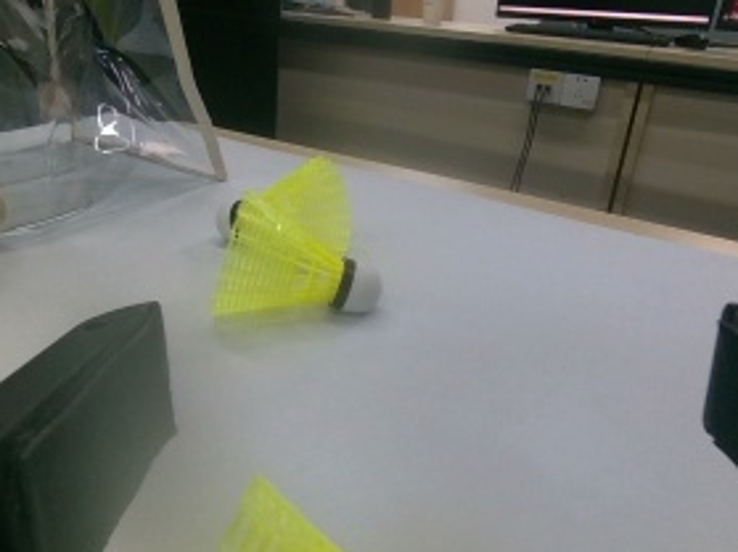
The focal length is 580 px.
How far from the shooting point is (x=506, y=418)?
22.7cm

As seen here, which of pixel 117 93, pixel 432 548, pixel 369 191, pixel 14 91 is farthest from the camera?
pixel 369 191

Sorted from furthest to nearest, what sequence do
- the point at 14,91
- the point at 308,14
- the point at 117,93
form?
1. the point at 308,14
2. the point at 117,93
3. the point at 14,91

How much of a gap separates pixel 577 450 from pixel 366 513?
8.6 centimetres

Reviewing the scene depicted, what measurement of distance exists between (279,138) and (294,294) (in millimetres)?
1717

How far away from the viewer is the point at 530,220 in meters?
0.436

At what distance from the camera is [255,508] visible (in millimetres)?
182

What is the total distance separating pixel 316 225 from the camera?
340 mm

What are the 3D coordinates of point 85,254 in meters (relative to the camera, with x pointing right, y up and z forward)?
(-0.166, 0.012, 0.341)

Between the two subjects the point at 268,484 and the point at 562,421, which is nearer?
the point at 268,484

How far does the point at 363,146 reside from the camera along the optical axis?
5.850 ft

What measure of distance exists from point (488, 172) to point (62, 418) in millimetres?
1638

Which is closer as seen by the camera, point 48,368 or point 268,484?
point 48,368

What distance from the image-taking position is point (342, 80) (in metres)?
1.731

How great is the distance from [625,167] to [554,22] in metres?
0.519

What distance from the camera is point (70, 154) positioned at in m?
0.376

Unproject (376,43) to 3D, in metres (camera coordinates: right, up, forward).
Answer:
(0.024, 0.661, 1.638)

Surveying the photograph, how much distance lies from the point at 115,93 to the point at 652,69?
4.319 ft

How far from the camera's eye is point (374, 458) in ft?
0.668

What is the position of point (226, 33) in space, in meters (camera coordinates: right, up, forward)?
(-0.355, 0.606, 1.446)

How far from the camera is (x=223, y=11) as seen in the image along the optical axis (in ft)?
4.658

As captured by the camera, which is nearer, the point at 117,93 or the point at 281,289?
the point at 281,289

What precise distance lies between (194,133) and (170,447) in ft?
1.033
